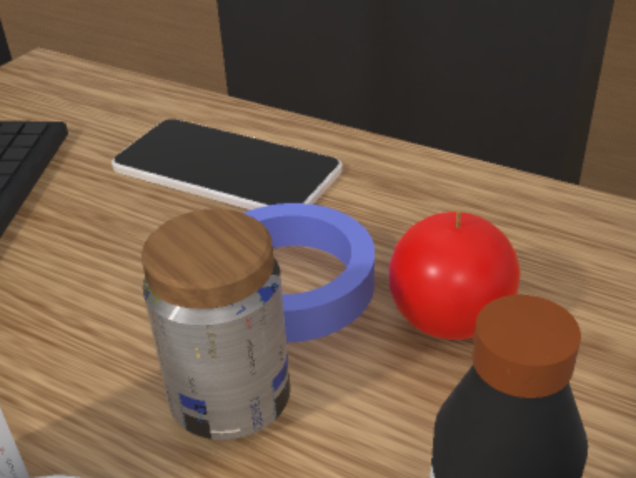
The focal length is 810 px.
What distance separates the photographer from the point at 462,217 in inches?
17.05

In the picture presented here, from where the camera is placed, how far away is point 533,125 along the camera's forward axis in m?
1.457

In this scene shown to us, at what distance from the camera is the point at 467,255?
411 millimetres

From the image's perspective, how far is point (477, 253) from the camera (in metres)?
0.412

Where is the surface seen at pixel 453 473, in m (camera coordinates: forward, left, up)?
(0.250, -0.042, -0.073)

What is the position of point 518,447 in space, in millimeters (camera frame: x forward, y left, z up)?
(236, -59, -62)

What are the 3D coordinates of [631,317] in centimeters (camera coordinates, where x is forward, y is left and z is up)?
(45.9, -18.1, -4.5)

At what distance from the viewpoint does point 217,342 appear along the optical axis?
35.4 cm

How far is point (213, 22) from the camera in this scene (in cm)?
277.7

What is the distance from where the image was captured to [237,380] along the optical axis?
0.371m

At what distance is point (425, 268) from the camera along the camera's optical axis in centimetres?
41.5

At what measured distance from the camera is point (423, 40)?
1.481 m
